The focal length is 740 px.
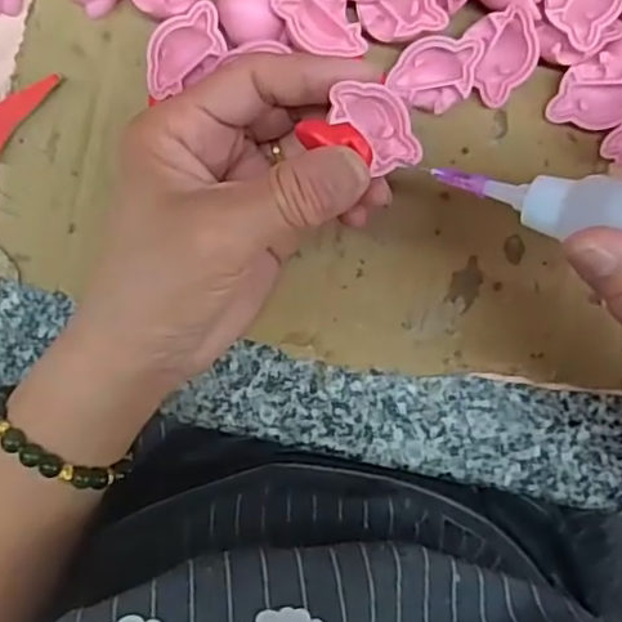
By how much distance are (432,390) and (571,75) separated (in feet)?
0.453

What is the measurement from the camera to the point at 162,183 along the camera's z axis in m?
0.234

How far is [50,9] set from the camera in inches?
10.61

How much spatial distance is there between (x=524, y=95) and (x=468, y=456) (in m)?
0.152

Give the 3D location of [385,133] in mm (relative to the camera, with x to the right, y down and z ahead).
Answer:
(25, -59, 244)

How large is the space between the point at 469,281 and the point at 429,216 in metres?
0.032

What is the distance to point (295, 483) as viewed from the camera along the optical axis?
1.184 feet

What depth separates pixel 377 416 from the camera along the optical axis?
31.4 centimetres

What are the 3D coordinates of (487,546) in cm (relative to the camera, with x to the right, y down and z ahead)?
(8.7, 11.7, 38.2)

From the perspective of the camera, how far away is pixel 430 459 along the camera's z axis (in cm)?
32.0

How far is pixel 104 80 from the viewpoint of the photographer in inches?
10.99

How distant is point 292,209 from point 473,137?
0.376 ft

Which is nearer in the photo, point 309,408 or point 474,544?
point 309,408

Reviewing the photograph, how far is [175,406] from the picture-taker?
0.301 m

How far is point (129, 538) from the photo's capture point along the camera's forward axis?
1.184 ft

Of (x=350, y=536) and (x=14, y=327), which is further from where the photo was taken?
(x=350, y=536)

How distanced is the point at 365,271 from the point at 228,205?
99mm

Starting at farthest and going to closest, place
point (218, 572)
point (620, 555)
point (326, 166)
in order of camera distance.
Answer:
point (620, 555) > point (218, 572) > point (326, 166)

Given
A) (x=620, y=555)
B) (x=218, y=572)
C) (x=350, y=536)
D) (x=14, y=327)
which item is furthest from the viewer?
(x=620, y=555)

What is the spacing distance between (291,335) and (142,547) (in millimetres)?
136

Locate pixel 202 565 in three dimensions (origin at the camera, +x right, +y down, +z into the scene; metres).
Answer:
(-0.035, 0.083, 0.244)

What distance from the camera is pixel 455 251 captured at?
12.16 inches

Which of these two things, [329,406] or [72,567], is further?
[72,567]
